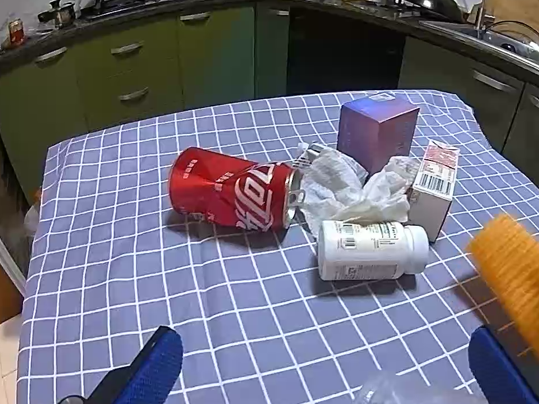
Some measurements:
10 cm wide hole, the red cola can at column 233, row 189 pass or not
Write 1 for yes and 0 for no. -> 1
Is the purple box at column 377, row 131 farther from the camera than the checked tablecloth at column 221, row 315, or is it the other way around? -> the purple box
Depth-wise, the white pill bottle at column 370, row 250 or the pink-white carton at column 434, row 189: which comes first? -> the white pill bottle
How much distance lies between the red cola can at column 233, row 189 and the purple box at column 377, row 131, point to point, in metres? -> 0.161 m
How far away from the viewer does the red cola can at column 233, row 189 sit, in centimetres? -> 28.5 cm
